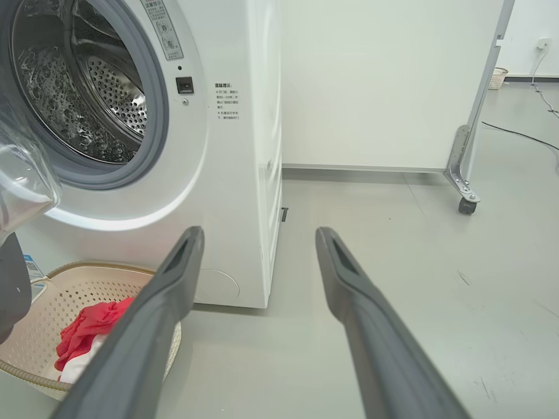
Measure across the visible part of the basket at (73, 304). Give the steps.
True size ~ 23.4 cm
Endpoints: (20, 379), (103, 264)
Apparent size = sqrt((103 - 20)**2 + (379 - 264)**2) = 142 px
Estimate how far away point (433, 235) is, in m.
0.797
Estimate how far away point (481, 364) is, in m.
0.491
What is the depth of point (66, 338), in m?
0.493
